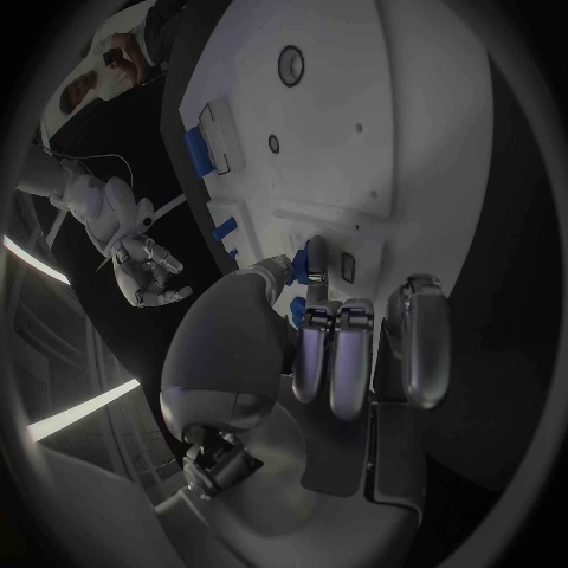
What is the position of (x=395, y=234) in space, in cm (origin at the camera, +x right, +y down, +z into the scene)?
(7.1, -2.6, 8.7)

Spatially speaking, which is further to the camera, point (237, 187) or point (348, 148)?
point (237, 187)

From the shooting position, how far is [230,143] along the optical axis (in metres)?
0.141

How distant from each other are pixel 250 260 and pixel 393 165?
23.2 centimetres

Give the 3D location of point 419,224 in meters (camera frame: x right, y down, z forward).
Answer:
(0.078, -0.028, 0.072)

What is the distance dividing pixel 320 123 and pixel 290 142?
1.12 inches

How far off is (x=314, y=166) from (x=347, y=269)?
0.224ft

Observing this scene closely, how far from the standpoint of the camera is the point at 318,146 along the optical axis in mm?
86

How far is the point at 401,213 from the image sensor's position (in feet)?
0.254

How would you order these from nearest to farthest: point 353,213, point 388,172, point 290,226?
point 388,172
point 353,213
point 290,226

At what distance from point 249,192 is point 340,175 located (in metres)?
0.131

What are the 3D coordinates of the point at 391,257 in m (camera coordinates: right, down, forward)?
(0.074, -0.015, 0.097)

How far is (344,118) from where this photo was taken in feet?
0.214

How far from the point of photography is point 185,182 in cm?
40.8

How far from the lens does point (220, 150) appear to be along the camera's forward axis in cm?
14.7

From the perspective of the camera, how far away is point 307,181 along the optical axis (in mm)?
109

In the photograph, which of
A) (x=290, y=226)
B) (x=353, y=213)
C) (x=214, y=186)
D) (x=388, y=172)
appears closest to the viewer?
(x=388, y=172)

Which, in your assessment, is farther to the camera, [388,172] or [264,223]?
[264,223]

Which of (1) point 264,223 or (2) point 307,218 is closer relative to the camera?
(2) point 307,218

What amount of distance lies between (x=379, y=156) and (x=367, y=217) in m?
0.037

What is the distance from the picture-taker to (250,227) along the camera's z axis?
22.2cm

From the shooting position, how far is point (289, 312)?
29.4cm

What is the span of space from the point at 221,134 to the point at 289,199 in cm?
9.6
